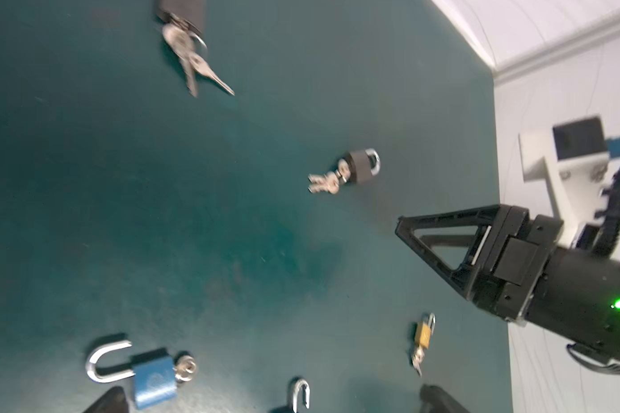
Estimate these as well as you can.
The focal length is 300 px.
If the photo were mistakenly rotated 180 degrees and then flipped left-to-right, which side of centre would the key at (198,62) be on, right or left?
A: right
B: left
B
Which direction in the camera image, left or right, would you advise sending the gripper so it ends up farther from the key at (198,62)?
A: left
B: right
B
